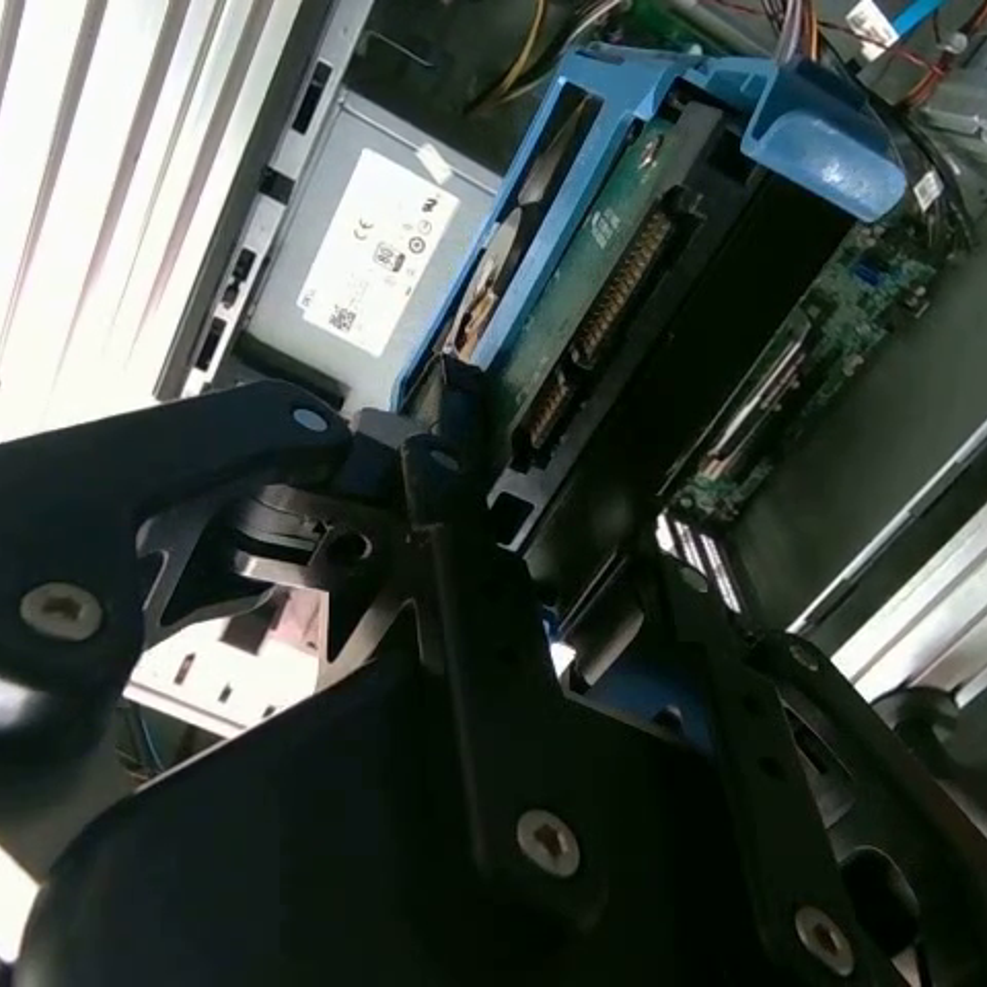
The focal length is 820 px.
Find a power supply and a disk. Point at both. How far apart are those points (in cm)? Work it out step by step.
Power supply: pixel (364, 235), depth ~ 34.0 cm
Disk: pixel (611, 268), depth ~ 11.9 cm
Gap in the image plane ~ 9.9 cm
Depth gap = 34.0 - 11.9 = 22.1 cm
Distance = sqrt(gap in the image plane**2 + depth gap**2) = sqrt(9.9**2 + 22.1**2) = 24.2 cm
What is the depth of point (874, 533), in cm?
39.7
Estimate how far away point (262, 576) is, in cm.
10.6
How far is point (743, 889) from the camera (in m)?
0.07
